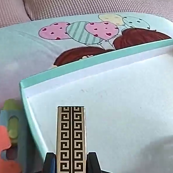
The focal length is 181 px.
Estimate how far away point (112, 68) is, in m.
0.234
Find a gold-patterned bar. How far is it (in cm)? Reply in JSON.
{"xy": [71, 145], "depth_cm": 11.9}
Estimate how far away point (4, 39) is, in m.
0.281
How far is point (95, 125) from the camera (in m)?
0.194
